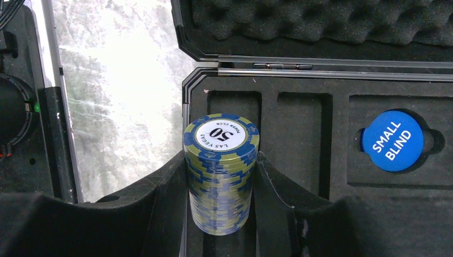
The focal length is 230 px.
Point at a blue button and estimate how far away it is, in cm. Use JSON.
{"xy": [392, 136], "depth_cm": 18.4}
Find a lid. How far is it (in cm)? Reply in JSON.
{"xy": [395, 31], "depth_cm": 16.2}
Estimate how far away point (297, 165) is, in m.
0.190
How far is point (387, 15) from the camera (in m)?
0.153
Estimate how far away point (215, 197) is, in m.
0.124
